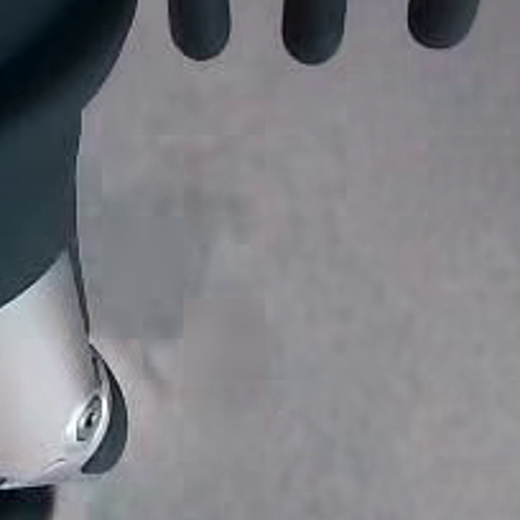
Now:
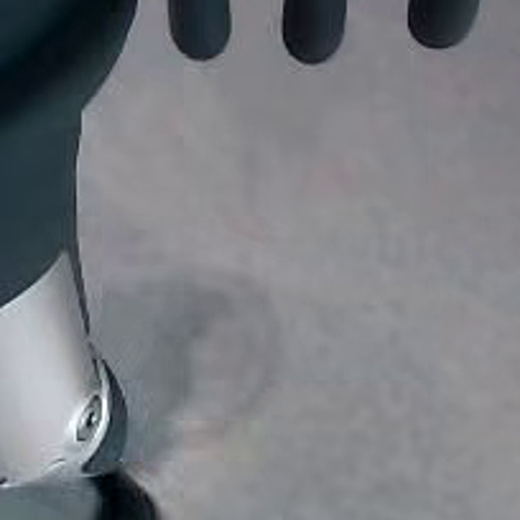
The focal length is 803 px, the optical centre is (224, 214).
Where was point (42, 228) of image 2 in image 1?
on the gripper
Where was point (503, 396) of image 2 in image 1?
[448, 411]
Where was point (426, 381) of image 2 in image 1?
[369, 395]
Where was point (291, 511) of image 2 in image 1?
out of view
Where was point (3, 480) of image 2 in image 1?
on the gripper
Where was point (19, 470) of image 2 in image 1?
on the gripper
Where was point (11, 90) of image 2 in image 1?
on the gripper
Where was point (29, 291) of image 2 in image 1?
on the gripper
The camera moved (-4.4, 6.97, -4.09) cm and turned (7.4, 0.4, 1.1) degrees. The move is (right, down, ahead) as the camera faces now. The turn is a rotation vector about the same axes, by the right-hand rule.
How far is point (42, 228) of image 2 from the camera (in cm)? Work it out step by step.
Same point in image 1: it moves with the camera, so can't triangulate
Estimated depth ≈ 10.8 cm
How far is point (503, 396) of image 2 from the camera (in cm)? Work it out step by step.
Same point in image 1: (448, 411)
Lens distortion: small
With the camera's turn undone = (448, 411) rotated by (-7.4, -0.4, -1.1) degrees = (456, 520)
Disparity in y = 520 - 396 = 124 px
Pixels from centre = 520 - 214 = 306 px
Depth = (focal length · move down - pixels from centre · move ahead) / disparity = (803 · 6.97 - 306 · (-4.09)) / 124 = (5596.91 - (-1251.54)) / 124 = 6848.45 / 124 = 55.2 cm
